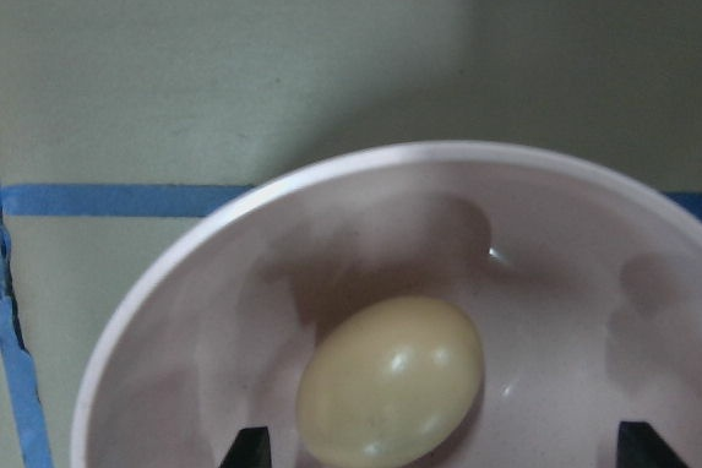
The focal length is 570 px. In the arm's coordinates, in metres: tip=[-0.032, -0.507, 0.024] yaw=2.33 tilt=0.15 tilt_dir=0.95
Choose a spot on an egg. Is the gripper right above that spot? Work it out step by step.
Egg: at (387, 386)
Where the gripper would land: (439, 439)
Offset right in the image ≈ -0.014 m
Offset up in the image ≈ 0.023 m
Image right, in the arm's axes = (cos(yaw), sin(yaw)) = (cos(2.33), sin(2.33)) = (-0.688, 0.725)
Image up, in the arm's axes = (-sin(yaw), cos(yaw)) = (-0.725, -0.688)
Move = offset right · image right + offset up · image up = -0.014 · (-0.688, 0.725) + 0.023 · (-0.725, -0.688) = (-0.007, -0.026) m
New position = tip + move = (-0.032, -0.507) + (-0.007, -0.026) = (-0.039, -0.533) m
Distance to move = √((-0.007)² + (-0.026)²) = 0.027 m
Lined up (within 0.02 m)? 0.027 ≥ 0.02, so no
